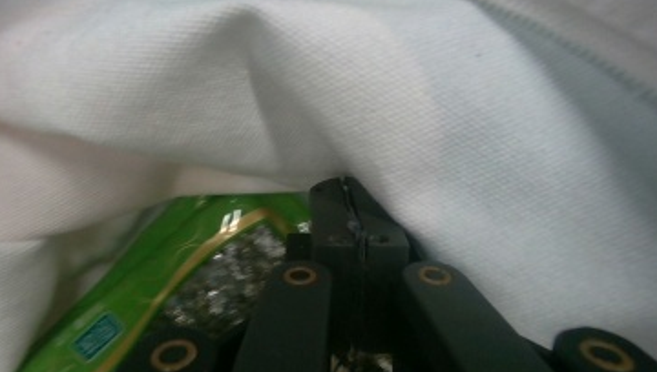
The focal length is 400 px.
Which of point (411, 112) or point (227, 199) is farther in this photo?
point (227, 199)

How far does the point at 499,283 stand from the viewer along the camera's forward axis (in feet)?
0.26

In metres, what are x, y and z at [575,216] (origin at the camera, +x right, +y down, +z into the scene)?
(0.046, 0.006, 0.076)

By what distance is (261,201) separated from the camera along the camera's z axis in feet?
0.41

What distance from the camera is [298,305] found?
6.3 cm

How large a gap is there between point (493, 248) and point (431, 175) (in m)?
0.02

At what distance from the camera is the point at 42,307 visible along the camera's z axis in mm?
105

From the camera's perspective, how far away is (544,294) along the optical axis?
3.05 inches

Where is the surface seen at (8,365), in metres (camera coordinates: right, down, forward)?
(-0.085, 0.048, 0.100)

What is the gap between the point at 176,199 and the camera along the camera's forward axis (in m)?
0.12

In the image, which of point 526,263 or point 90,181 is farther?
point 90,181

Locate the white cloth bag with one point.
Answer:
[471, 88]

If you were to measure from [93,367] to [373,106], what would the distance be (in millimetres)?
103

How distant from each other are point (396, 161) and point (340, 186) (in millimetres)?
23

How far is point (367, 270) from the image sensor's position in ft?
0.25

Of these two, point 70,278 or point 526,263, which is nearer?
point 526,263

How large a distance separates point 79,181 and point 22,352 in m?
0.05

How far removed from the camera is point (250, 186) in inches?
4.77
